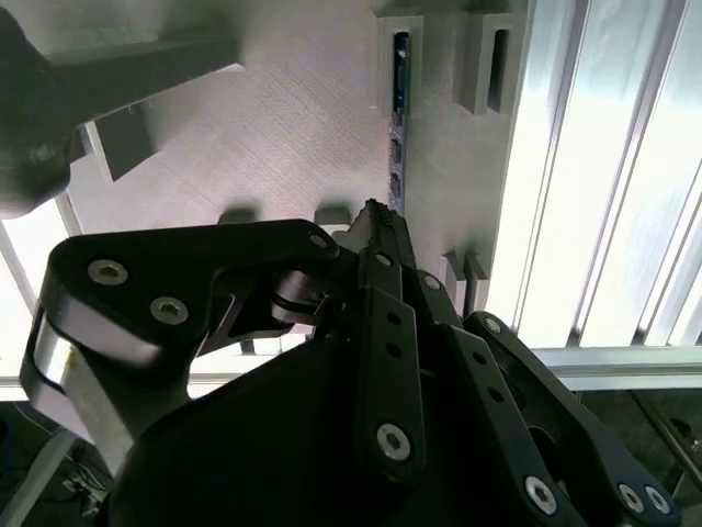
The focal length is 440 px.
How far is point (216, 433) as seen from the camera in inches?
2.47

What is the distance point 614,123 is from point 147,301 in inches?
8.24

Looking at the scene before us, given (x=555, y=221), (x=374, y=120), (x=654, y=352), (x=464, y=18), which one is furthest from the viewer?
(x=654, y=352)

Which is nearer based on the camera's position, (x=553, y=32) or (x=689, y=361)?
(x=553, y=32)

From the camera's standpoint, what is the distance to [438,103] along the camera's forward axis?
0.188 m

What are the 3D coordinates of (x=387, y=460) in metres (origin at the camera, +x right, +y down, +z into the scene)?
(0.006, 0.029, 0.063)

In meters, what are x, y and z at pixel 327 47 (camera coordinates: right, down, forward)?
(-0.009, -0.087, 0.177)

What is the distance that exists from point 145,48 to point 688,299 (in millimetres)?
291

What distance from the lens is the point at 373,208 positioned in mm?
162

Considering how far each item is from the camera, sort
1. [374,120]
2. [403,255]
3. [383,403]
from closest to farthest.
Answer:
[383,403], [403,255], [374,120]

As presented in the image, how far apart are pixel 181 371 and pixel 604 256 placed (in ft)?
0.751

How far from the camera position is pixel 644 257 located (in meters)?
0.232

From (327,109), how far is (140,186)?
0.316 feet

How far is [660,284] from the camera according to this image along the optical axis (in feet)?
0.788

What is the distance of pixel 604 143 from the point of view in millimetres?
201

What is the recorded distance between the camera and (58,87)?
0.069m

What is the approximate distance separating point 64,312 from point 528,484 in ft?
0.266

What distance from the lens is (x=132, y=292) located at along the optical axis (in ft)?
0.250

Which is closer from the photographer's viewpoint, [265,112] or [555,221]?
[265,112]

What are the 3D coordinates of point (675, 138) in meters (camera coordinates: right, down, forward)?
(0.151, -0.056, 0.199)

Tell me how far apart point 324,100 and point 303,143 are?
2.1 centimetres

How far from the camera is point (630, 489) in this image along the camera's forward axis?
0.267 feet

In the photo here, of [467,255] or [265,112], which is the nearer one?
[265,112]
